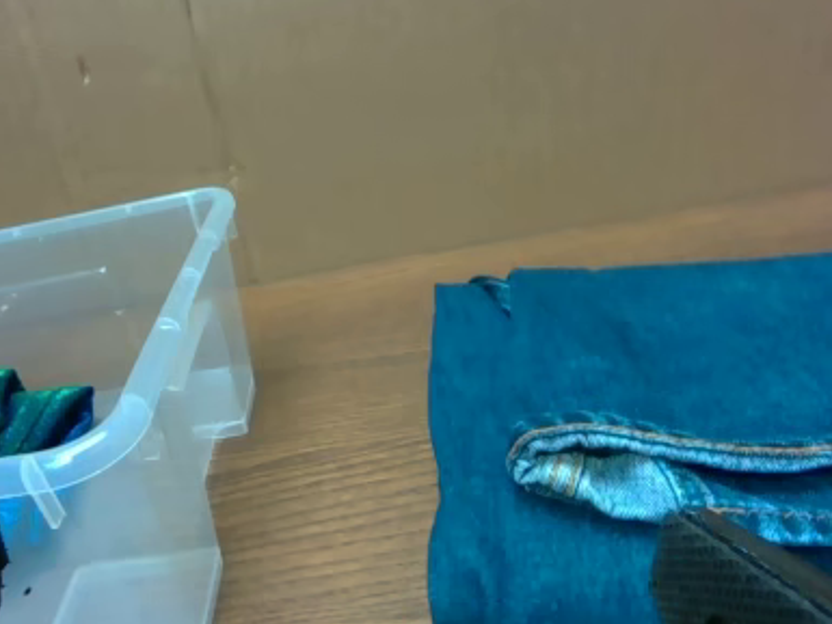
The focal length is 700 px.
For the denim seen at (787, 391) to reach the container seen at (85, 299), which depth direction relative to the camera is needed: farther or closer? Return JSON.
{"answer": "farther"}

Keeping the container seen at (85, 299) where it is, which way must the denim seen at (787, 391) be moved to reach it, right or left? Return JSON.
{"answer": "left"}

